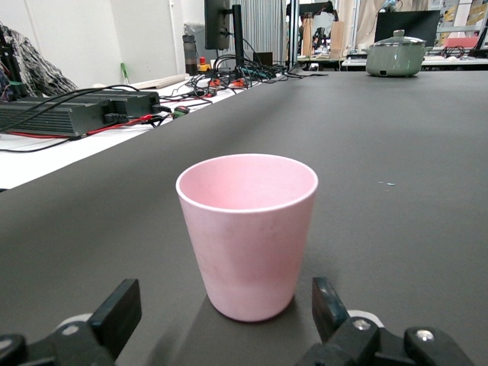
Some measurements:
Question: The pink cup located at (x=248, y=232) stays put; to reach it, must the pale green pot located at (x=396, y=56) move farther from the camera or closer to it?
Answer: closer

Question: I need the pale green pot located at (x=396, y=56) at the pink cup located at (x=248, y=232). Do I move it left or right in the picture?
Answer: left

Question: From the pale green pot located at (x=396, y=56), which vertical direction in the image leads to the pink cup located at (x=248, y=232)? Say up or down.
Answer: down

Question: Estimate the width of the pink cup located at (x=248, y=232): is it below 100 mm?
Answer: yes

